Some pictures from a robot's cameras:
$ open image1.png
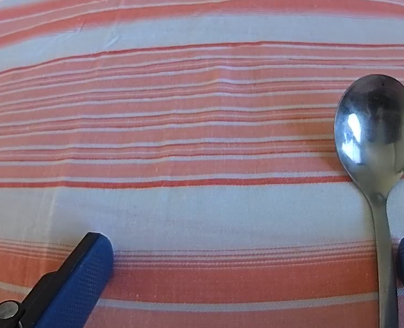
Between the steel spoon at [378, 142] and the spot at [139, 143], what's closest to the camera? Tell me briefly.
Closer: the steel spoon at [378, 142]

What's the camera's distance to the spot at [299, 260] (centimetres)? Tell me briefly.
10.5 cm.

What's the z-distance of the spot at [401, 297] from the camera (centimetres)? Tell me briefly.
It's 9.2 cm away.

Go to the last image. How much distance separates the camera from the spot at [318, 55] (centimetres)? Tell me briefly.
I'd say 15.4 cm.

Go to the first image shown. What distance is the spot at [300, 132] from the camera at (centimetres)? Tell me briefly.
13.2 cm.

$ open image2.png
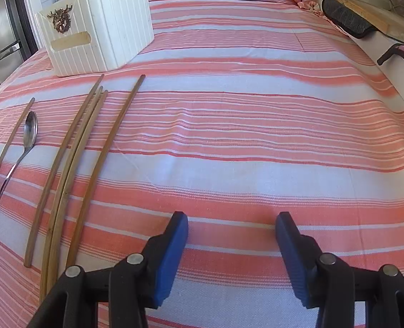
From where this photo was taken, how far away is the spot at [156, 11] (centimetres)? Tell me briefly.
It's about 46.6 cm away.

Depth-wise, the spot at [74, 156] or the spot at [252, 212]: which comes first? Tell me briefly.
The spot at [252, 212] is nearer.

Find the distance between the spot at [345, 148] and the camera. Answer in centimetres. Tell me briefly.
14.2 cm.

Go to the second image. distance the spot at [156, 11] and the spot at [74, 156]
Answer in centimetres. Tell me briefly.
49.1 cm

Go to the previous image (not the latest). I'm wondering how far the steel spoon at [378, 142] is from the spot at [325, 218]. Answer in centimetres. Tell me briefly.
Around 3.4 cm, point to point.

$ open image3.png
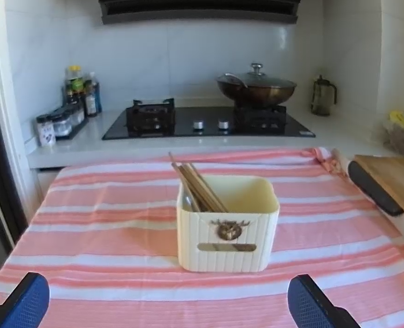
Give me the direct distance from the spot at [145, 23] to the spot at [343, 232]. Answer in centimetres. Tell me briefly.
118.5 cm or so.

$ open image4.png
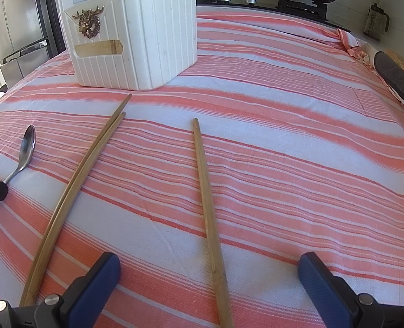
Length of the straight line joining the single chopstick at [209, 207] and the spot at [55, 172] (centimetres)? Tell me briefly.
About 13.2 cm apart.

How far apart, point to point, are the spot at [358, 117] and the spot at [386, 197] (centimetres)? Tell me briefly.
About 11.0 cm, straight-line.

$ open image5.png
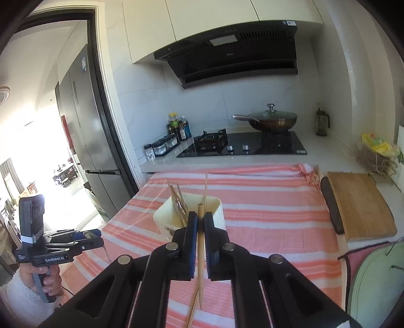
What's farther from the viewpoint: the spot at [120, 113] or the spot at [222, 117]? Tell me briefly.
That would be the spot at [222, 117].

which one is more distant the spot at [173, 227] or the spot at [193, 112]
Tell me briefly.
The farther one is the spot at [193, 112].

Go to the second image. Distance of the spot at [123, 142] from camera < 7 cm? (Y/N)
N

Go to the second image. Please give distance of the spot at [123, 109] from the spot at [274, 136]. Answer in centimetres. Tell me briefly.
About 14.1 cm apart.

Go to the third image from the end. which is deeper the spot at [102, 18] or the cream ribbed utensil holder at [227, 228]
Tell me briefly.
I think the spot at [102, 18].

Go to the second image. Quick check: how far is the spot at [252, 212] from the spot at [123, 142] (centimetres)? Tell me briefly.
11.6 cm

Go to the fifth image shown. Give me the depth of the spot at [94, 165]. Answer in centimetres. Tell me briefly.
I'd say 119.3 cm.

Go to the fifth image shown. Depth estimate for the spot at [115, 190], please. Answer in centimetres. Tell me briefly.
Maybe 120.5 cm.

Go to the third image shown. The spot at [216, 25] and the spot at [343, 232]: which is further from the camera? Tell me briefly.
The spot at [216, 25].

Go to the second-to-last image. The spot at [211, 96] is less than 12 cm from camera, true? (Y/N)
N

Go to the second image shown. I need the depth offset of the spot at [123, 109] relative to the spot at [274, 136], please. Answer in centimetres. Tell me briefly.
It's 4.0 cm farther away.

